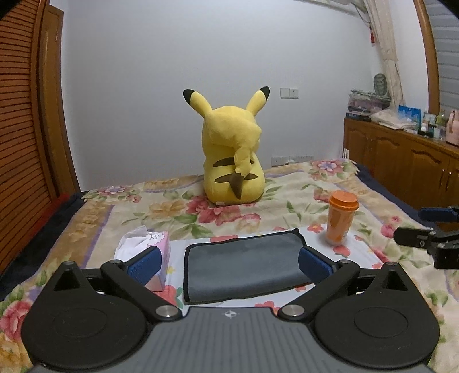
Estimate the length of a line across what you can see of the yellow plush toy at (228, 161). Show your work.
Actual size ≈ 36.2 cm
Opposite edges: (226, 106), (230, 204)
Size in pixels = sqrt((230 - 226)^2 + (204 - 106)^2) = 98 px
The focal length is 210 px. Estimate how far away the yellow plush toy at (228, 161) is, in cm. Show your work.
Depth = focal length * actual size / size in pixels = 210 * 36.2 / 98 = 77.6 cm
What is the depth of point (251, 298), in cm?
39.2
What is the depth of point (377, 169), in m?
1.440
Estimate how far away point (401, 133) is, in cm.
109.6
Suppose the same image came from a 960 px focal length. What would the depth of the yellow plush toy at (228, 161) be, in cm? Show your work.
Depth = focal length * actual size / size in pixels = 960 * 36.2 / 98 = 354.6 cm
